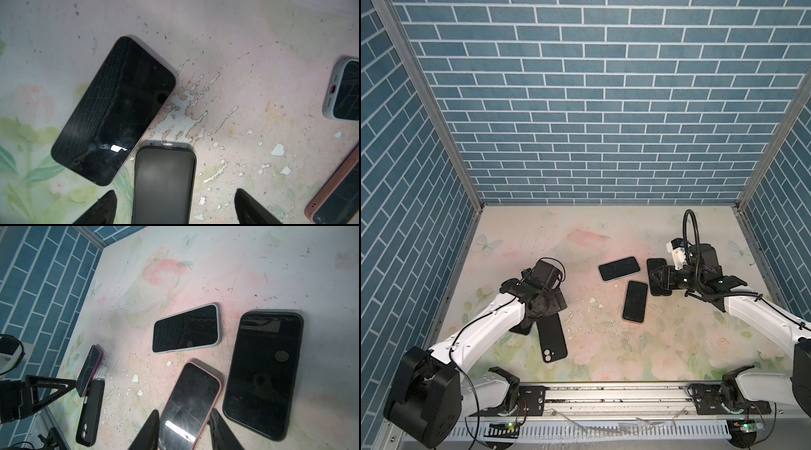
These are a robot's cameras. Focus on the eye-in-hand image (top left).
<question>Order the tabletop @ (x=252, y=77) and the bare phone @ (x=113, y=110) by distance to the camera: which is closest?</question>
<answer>bare phone</answer>
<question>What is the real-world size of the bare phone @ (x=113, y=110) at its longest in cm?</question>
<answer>15.4</answer>
